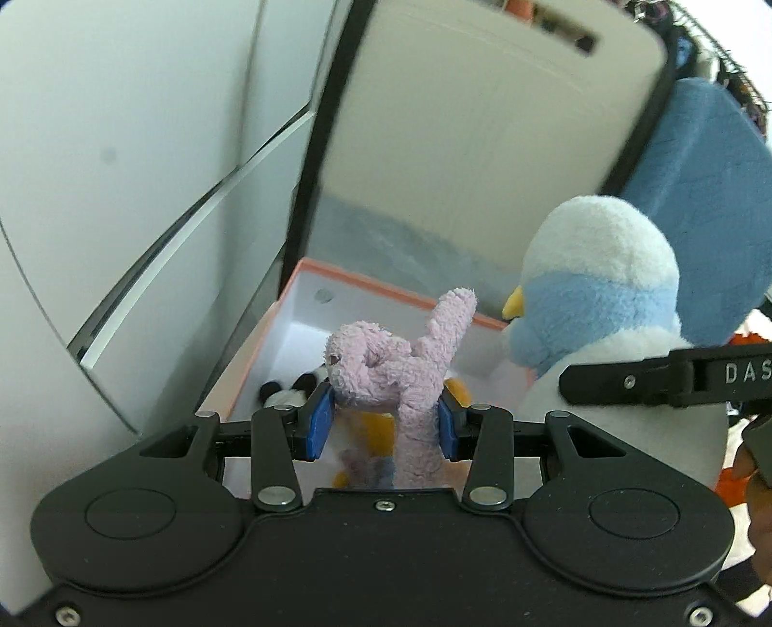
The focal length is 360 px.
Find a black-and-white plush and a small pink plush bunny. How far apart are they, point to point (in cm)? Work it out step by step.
Black-and-white plush: pixel (271, 395), depth ~ 38.0 cm
Small pink plush bunny: pixel (381, 373), depth ~ 13.9 cm
Offset in the image plane ~ 14.3 cm
Depth offset = 38.0 - 13.9 = 24.1 cm
Total distance = sqrt(offset in the image plane**2 + depth offset**2) = sqrt(14.3**2 + 24.1**2) = 28.0 cm
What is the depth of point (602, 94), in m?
0.303
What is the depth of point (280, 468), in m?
0.072
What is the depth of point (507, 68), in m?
0.319
